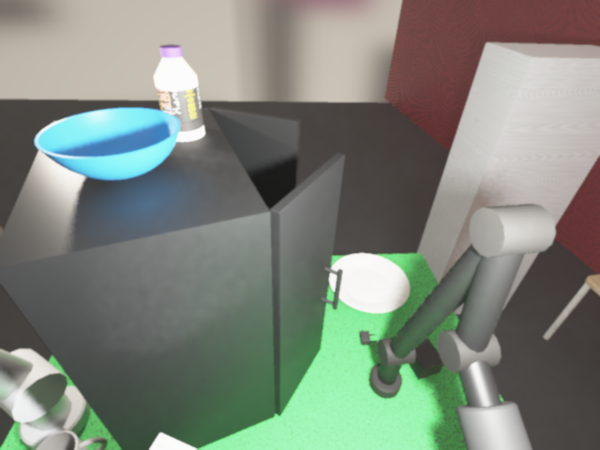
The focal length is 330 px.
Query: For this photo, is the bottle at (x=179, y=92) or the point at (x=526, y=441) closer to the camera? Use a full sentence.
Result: Between the bottle at (x=179, y=92) and the point at (x=526, y=441), the one closer to the camera is the point at (x=526, y=441).
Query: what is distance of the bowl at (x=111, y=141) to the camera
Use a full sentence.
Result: The bowl at (x=111, y=141) sits 49.4 cm from the camera.
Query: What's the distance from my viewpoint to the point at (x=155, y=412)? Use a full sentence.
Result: The point at (x=155, y=412) appears at a camera distance of 53.0 cm.
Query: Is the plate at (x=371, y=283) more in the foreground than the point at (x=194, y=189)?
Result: No
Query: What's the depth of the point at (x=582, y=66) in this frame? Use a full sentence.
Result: Judging by eye, the point at (x=582, y=66) is 115.4 cm from the camera.
